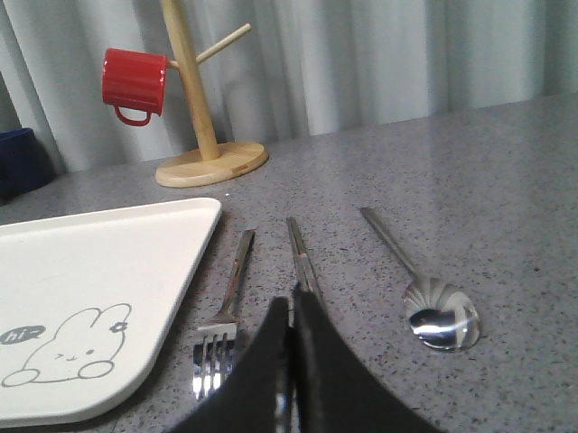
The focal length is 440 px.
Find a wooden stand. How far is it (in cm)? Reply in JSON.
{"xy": [215, 162], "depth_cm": 57.0}
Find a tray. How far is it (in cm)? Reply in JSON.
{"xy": [95, 283], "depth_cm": 35.0}
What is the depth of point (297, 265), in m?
0.322
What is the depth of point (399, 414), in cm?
6.4
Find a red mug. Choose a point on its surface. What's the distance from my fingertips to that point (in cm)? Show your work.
Where the fingertips would meet: pixel (297, 328), depth ≈ 11.7 cm
Red mug: pixel (133, 74), depth ≈ 49.9 cm
Forward = object depth − fingertip depth = 49.9 − 11.7 = 38.2 cm
Right of the fingertips ≈ -17.3 cm
Down from the fingertips ≈ -17.9 cm
Distance = √(forward² + right² + down²) = √(38.2² + (-17.3)² + (-17.9)²) = 45.6 cm
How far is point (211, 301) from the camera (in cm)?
30.2
